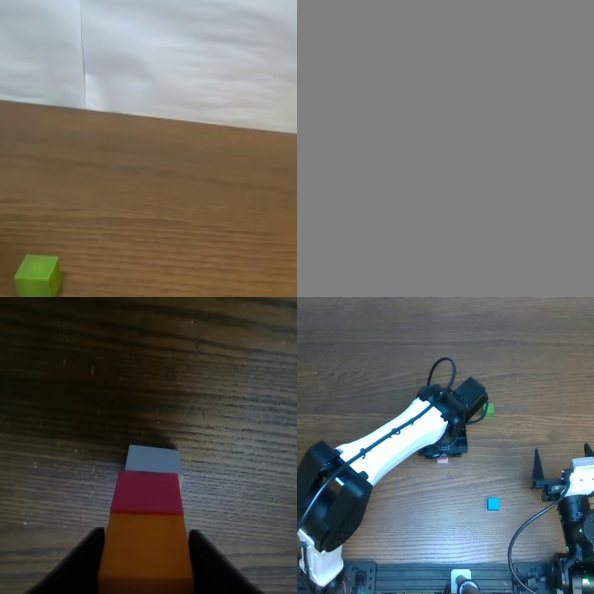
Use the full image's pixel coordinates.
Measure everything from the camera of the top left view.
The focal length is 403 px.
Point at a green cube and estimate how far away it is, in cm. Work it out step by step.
Position in the image: (37, 279)
Endpoints: (15, 279), (60, 279)
Span in pixels = 60 - 15 = 45 px
Actual span ≈ 3.3 cm
Distance = focal length * actual span / span in pixels = 403 * 3.3 / 45 = 29.6 cm
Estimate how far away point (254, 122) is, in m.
0.62
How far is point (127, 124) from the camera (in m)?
0.61
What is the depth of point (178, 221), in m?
0.42
